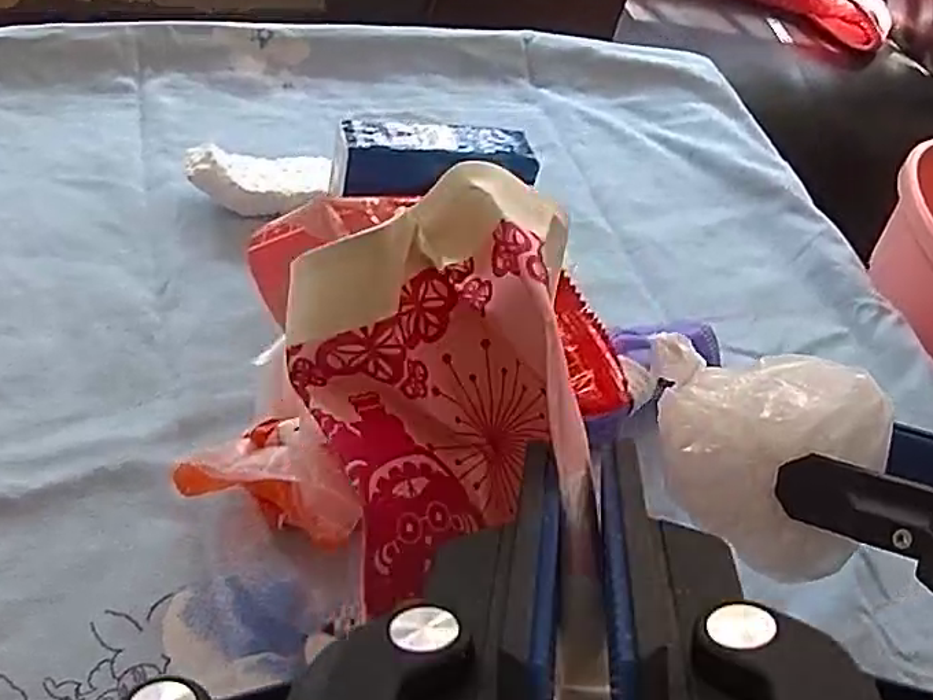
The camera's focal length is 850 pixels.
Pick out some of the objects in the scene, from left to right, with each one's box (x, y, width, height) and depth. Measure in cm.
1. crumpled white tissue: [184, 144, 148, 73]; 31.0 cm
2. blue box: [335, 118, 204, 78]; 29.1 cm

